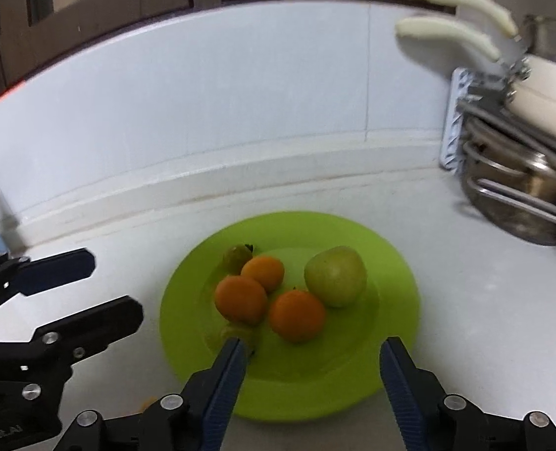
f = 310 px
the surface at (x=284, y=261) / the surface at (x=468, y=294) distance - 183 millimetres
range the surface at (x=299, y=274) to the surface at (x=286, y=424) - 139 millimetres
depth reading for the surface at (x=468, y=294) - 240 millimetres
